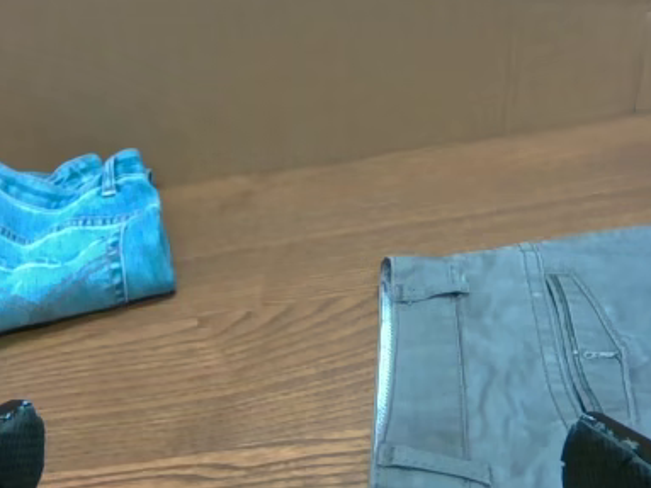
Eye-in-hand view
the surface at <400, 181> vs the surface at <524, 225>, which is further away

The surface at <400, 181>

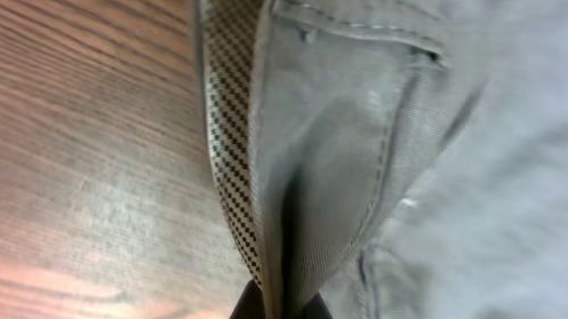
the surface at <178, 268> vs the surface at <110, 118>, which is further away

The surface at <178, 268>

